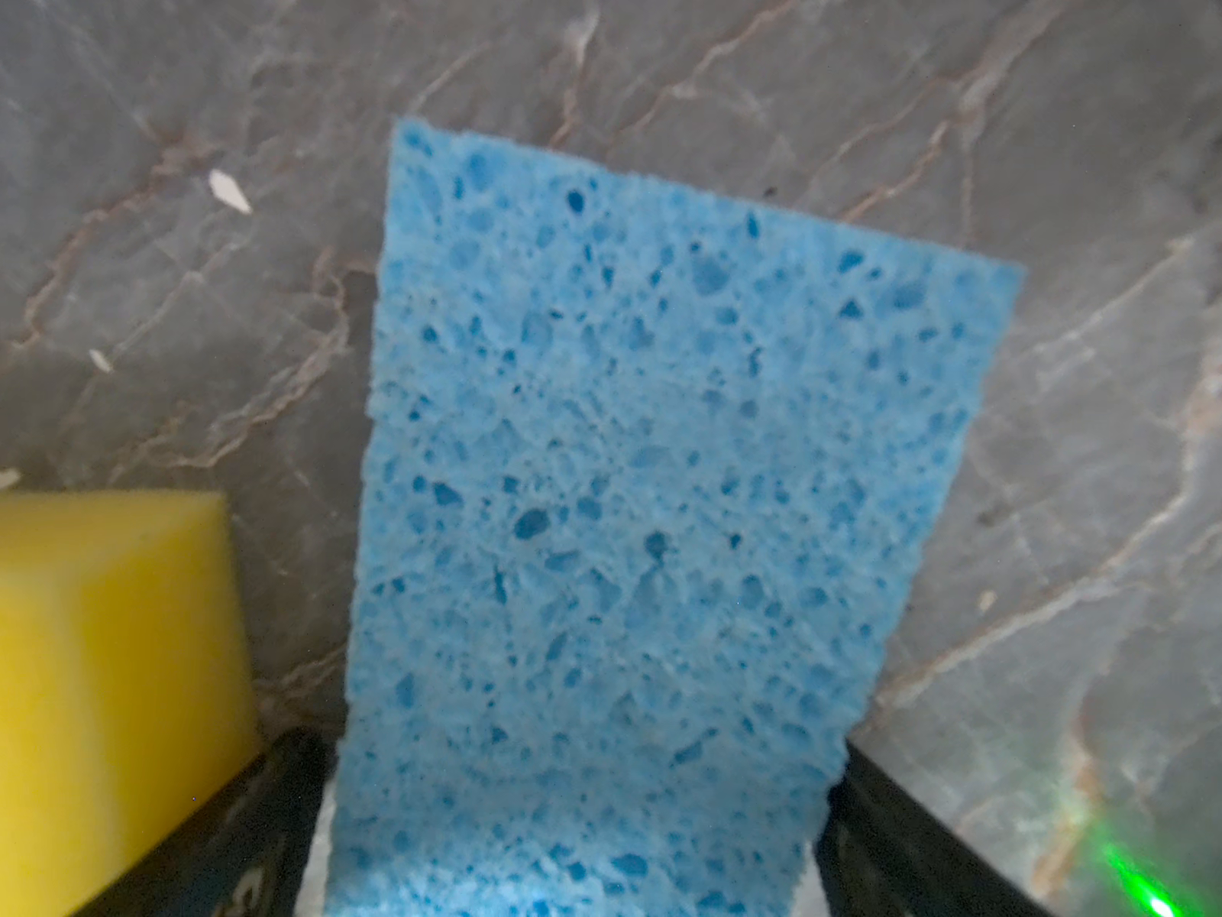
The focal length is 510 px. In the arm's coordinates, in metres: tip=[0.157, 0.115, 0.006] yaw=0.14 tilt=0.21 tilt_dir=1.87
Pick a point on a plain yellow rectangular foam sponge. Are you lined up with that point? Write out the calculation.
Plain yellow rectangular foam sponge: pixel (56, 685)
Going straight down, the gripper lands at: (555, 753)
Error right in the image ~ -0.057 m
Error up in the image ~ 0.033 m
Image right, in the arm's axes = (cos(yaw), sin(yaw)) = (cos(0.14), sin(0.14)) = (0.990, 0.140)
Image up, in the arm's axes = (-sin(yaw), cos(yaw)) = (-0.140, 0.990)
Move = error right * image right + error up * image up = -0.057 * (0.990, 0.140) + 0.033 * (-0.140, 0.990) = (-0.061, 0.025) m
Target = tip + move = (0.157, 0.115) + (-0.061, 0.025) = (0.096, 0.140) m
Length of the move = sqrt((-0.061)**2 + 0.025**2) = 0.066 m
Lined up (within 0.02 m)? 0.066 >= 0.02, so no
